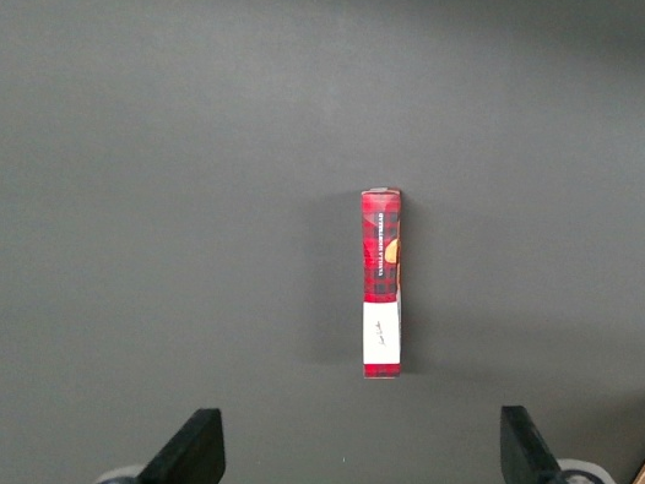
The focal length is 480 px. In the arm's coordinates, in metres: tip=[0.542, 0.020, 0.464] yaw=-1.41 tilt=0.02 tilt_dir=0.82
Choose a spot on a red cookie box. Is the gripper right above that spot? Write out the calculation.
Red cookie box: at (380, 279)
Spot straight below the gripper: (384, 256)
Offset right in the picture: about -0.004 m
Offset up in the picture: about -0.027 m
Picture right, in the arm's axes = (cos(yaw), sin(yaw)) = (cos(-1.41), sin(-1.41)) = (0.160, -0.987)
Picture up, in the arm's axes = (-sin(yaw), cos(yaw)) = (0.987, 0.160)
Move = offset right * picture right + offset up * picture up = -0.004 * (0.160, -0.987) + (-0.027) * (0.987, 0.160) = (-0.027, 0.000) m
Target = tip + move = (0.542, 0.020) + (-0.027, 0.000) = (0.515, 0.020) m
Distance to move = sqrt((-0.027)^2 + 0.000^2) = 0.027 m
Lined up (within 0.02 m)? 0.027 >= 0.02, so no
